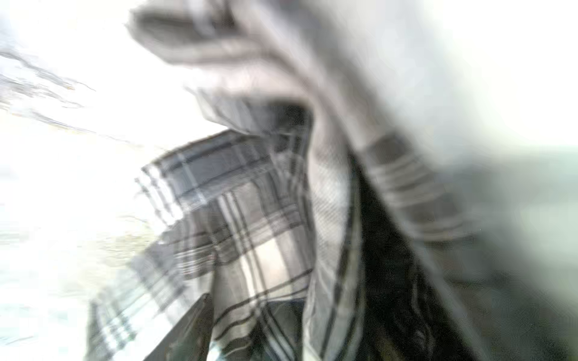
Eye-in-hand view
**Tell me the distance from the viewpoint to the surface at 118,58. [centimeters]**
25.7 centimeters

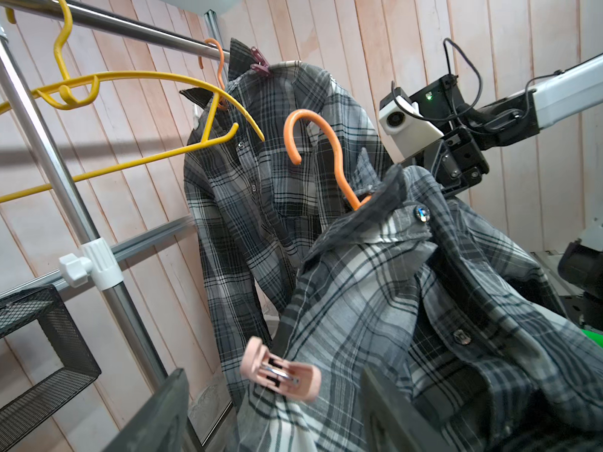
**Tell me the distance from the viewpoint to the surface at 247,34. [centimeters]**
81.0 centimeters

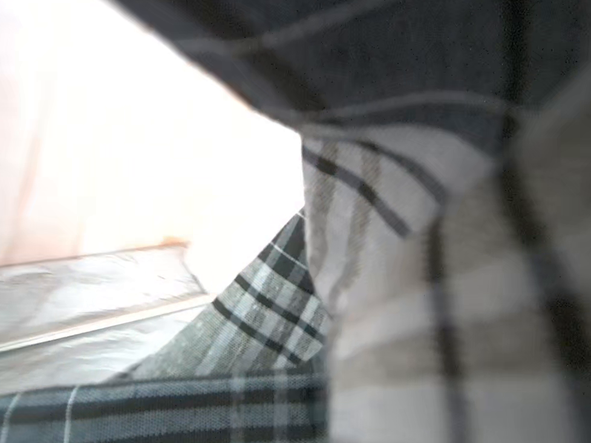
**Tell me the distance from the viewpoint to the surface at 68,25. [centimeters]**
44.0 centimeters

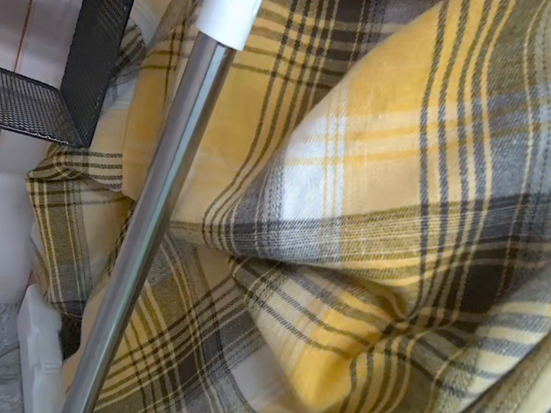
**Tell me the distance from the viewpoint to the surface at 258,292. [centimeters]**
24.0 centimeters

